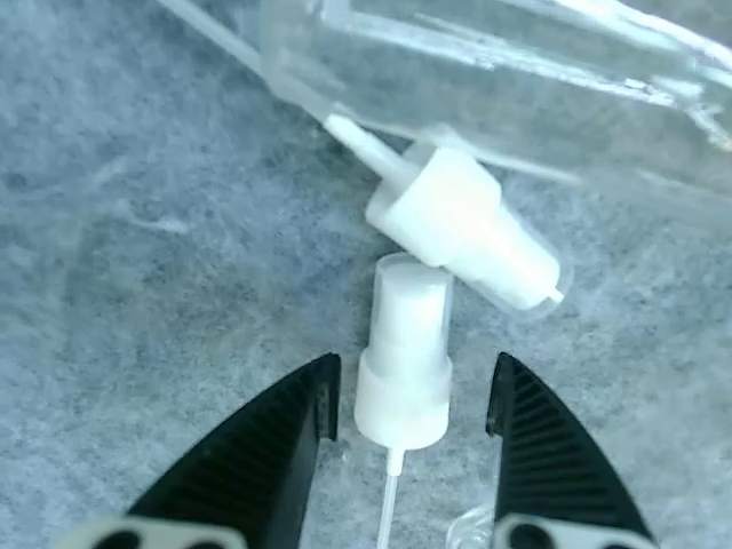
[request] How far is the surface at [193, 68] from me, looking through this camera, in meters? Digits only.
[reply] 0.105
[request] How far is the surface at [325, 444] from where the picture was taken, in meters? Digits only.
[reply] 0.144
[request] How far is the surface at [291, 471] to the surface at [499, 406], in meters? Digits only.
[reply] 0.046
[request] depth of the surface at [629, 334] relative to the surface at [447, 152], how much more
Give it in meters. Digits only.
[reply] 0.024
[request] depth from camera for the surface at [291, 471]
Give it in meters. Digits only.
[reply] 0.091
